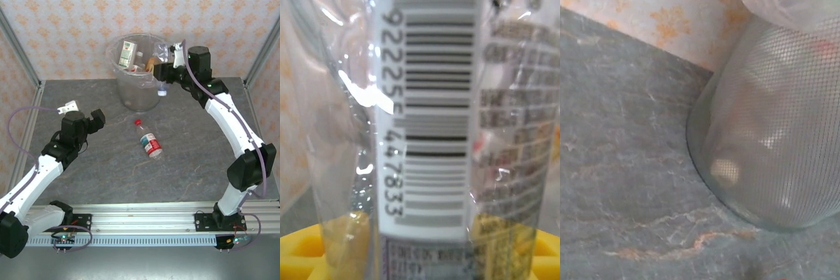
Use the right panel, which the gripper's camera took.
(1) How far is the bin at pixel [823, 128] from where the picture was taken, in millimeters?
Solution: about 316 mm
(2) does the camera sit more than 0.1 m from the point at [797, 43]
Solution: yes
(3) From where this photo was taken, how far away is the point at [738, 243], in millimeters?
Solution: about 401 mm
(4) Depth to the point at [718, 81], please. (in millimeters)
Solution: about 421 mm
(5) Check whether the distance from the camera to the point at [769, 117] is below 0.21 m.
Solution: no
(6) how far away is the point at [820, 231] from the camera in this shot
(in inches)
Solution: about 18.6 in
